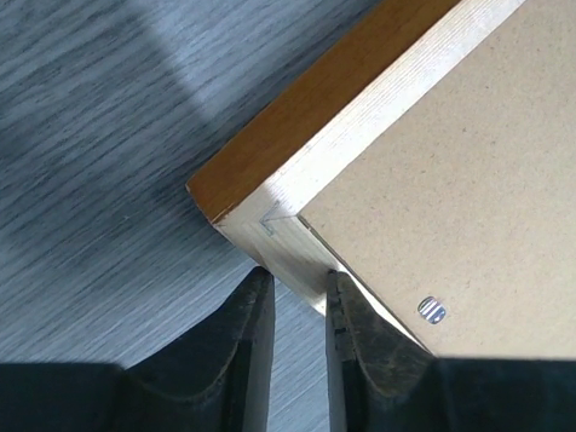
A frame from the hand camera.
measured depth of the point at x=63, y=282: 5.1 inches
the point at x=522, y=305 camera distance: 9.5 inches
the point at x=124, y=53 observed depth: 4.2 inches
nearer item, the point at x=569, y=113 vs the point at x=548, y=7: the point at x=548, y=7
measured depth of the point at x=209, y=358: 3.2 inches
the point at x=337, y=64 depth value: 4.9 inches
